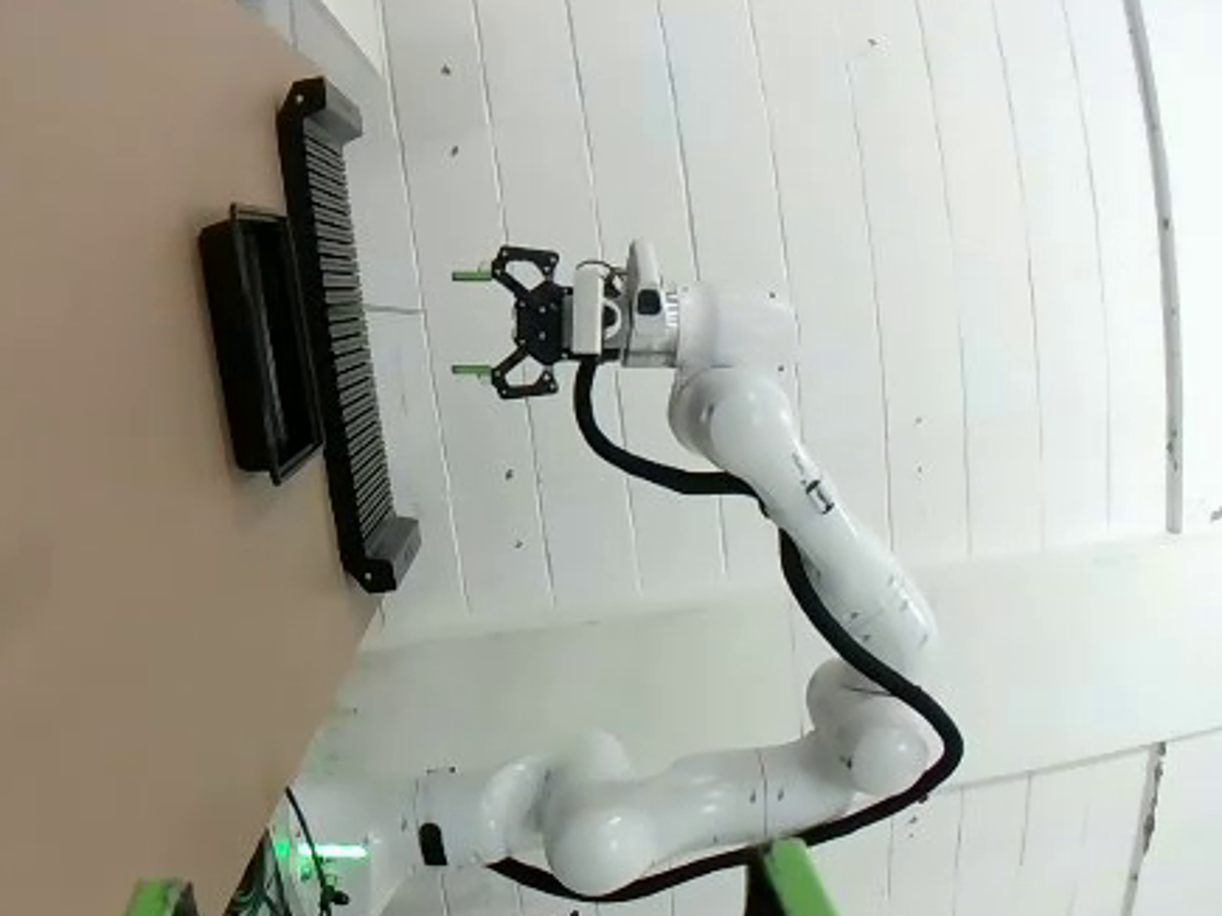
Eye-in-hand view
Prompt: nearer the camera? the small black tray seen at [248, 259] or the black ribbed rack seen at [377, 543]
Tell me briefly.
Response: Should be the small black tray.

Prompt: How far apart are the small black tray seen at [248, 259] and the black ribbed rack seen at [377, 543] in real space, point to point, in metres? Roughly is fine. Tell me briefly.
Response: Estimated: 0.36 m.

